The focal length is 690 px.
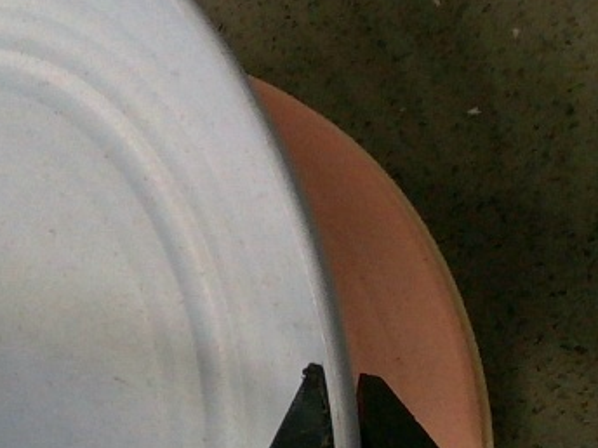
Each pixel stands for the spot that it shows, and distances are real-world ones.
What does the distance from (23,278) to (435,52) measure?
0.429 feet

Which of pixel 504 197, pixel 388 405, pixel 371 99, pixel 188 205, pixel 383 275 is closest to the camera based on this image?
pixel 388 405

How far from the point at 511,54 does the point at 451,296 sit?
0.246ft

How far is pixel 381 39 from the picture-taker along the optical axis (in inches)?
8.31

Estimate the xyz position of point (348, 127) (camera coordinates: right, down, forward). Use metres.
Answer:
(0.015, -0.029, 0.208)

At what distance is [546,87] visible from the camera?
189mm

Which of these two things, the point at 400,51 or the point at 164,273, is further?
the point at 400,51

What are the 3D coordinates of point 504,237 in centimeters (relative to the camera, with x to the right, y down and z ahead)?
(5.4, 0.4, 18.5)

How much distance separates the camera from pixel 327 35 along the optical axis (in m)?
0.22

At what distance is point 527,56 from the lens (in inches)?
7.60

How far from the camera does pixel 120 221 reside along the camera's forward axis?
0.13 meters

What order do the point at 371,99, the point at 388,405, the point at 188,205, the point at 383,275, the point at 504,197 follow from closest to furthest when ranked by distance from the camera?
1. the point at 388,405
2. the point at 188,205
3. the point at 383,275
4. the point at 504,197
5. the point at 371,99

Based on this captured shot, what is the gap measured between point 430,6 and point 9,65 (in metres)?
0.12

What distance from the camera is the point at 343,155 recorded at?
17.3cm

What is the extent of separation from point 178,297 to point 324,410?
46 millimetres

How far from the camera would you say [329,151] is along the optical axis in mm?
174

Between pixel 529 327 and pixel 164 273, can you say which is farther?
pixel 529 327

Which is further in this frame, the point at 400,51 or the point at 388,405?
the point at 400,51

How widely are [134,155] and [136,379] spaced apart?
42mm

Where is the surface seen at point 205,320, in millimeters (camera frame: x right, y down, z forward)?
(-17, 17, 122)

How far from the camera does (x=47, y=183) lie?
0.14m

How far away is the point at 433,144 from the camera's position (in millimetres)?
198

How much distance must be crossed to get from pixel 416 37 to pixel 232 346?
0.13 meters
